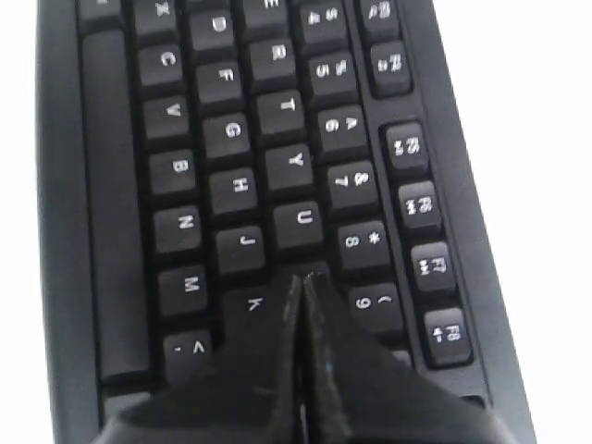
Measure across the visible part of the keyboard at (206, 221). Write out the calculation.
Physical size ~ 14.2 cm
Endpoints: (42, 222), (482, 221)
Apparent size = sqrt((482 - 42)**2 + (222 - 221)**2) = 440 px
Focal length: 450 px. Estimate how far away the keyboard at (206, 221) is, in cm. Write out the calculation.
Depth = focal length * physical size / apparent size = 450 * 14.2 / 440 = 14.5 cm
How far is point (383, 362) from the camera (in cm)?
7.4
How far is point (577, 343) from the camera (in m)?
0.141
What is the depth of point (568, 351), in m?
0.141
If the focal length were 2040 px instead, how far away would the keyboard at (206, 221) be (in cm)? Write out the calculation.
Depth = focal length * physical size / apparent size = 2040 * 14.2 / 440 = 65.8 cm
